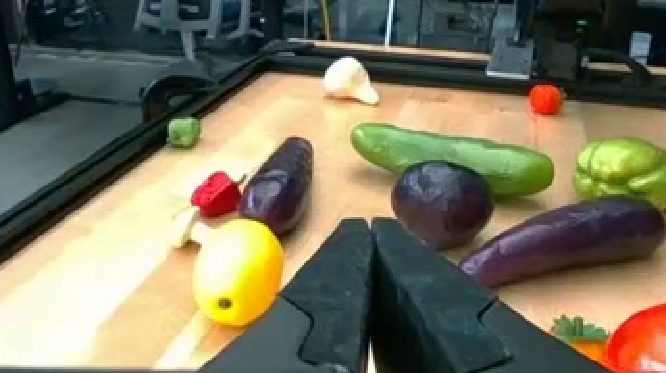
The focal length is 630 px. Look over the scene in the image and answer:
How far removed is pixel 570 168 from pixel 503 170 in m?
0.111

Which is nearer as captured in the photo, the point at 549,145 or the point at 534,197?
the point at 534,197

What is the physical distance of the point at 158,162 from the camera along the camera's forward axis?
0.553 m

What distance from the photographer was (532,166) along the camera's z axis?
0.475 meters

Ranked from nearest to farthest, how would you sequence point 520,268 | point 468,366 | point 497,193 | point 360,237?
point 468,366 → point 360,237 → point 520,268 → point 497,193

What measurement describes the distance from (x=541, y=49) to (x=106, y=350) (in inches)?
23.09

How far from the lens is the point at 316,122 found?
645 millimetres

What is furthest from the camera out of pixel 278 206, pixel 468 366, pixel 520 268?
pixel 278 206

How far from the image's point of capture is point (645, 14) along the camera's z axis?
0.989m

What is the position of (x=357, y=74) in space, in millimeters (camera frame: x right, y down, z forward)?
(27, -128, 701)

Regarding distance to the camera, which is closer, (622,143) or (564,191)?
(622,143)

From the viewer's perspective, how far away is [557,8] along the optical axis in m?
0.689

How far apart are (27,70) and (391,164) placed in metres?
3.877

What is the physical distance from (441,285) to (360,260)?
0.041 feet

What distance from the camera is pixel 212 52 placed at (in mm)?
3199

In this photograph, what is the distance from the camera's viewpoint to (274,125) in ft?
2.094

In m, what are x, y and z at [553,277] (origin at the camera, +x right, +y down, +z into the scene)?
(0.140, 0.057, 0.405)

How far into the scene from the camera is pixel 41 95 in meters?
3.324

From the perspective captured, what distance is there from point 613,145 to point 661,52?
2.184 feet

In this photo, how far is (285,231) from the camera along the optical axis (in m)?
0.450

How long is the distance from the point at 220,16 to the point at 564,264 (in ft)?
9.362

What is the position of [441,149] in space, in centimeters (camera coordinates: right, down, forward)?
(8.6, -3.1, 50.0)

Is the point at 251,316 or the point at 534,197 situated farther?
the point at 534,197
